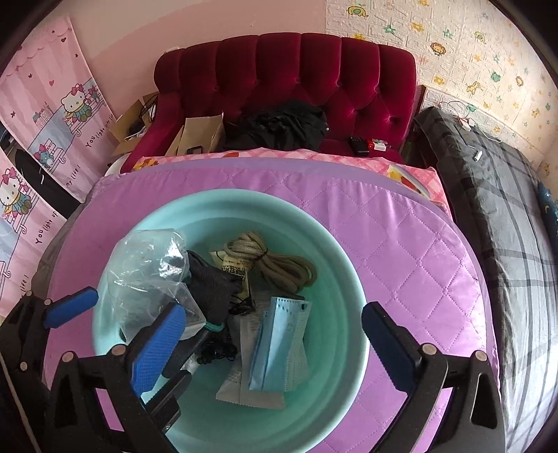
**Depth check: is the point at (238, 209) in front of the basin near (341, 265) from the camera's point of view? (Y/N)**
N.

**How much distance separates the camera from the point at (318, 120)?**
Around 73.2 centimetres.

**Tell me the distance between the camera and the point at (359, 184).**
Roughly 31.1 centimetres from the viewpoint.

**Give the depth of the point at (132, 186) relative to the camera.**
35.1 centimetres from the camera.

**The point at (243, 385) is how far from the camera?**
About 17.8 centimetres.

